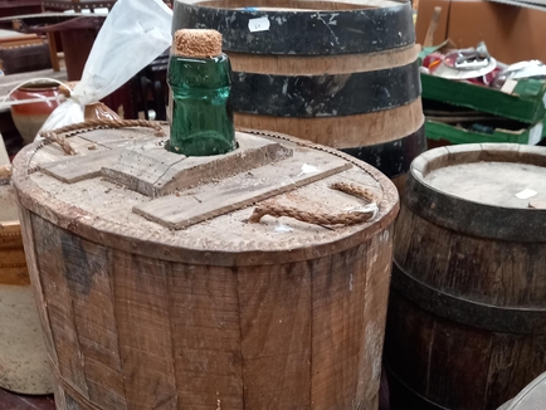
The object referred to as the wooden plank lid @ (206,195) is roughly 15.5 inches long.
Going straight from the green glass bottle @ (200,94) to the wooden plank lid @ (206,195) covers 4.3 inches.
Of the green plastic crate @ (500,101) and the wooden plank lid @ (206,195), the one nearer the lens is the wooden plank lid.
